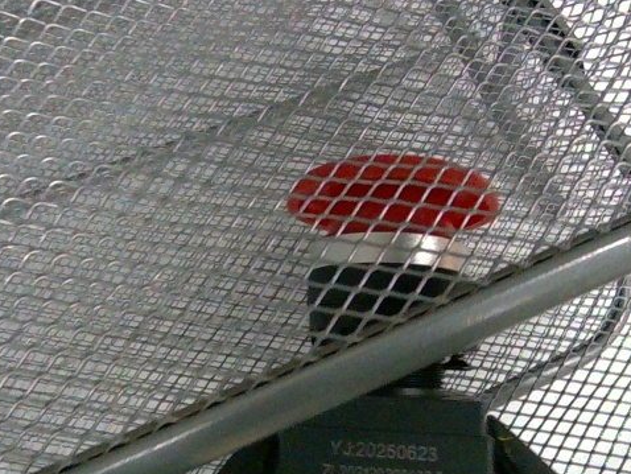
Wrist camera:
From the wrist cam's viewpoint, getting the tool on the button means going up.
